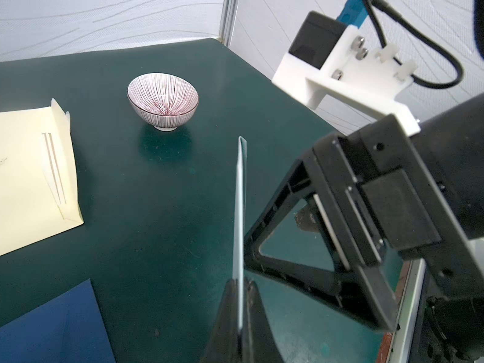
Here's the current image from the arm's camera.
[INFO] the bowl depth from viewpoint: 381 millimeters
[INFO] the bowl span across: 112 millimeters
